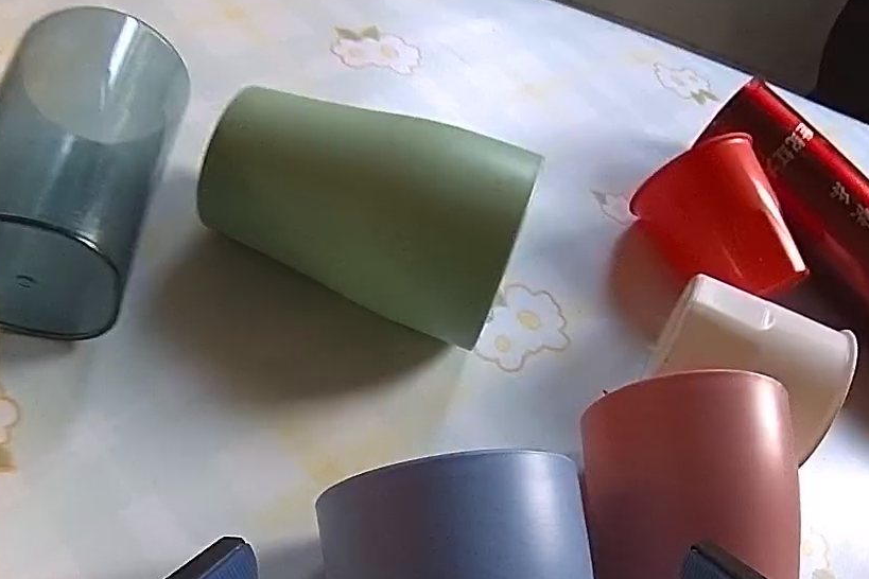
Input: From the camera's view, is it untrue that the red cup at pixel x=707, y=209 is not to the left of the green cup at pixel x=401, y=213?
Output: No
Input: Which direction should a lid resting on the blue cup at pixel x=459, y=567 be shifted in the image to cover the white cup at pixel x=719, y=329 instead, right or left?
Output: Right
Input: If an editor dragged the two together until they overlapped, respecting occlusion by depth, which of the blue cup at pixel x=459, y=567 or the red cup at pixel x=707, y=209 would get covered?
Output: The red cup
Input: Suppose a pointer is wrongly resting on the blue cup at pixel x=459, y=567 instead of the red cup at pixel x=707, y=209. To fix it, should it slide left or right in the picture?
Output: Right
Input: Once the picture is rotated 180 degrees, which would have the smaller top-origin y pixel value, the white cup at pixel x=719, y=329 or the green cup at pixel x=401, y=213?
Output: The white cup
Input: Would you be wrong to say the white cup at pixel x=719, y=329 is in neither the centre nor the left of the picture?
Output: No
